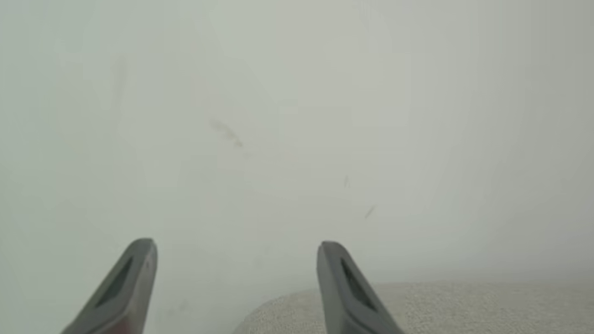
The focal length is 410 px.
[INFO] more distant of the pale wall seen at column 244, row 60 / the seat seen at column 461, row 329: pale wall
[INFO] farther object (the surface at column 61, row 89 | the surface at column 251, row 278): surface at column 251, row 278
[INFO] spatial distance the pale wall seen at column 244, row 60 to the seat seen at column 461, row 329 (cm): 28.5
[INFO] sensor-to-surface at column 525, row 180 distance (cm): 47.8
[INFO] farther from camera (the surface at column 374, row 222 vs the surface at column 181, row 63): surface at column 374, row 222
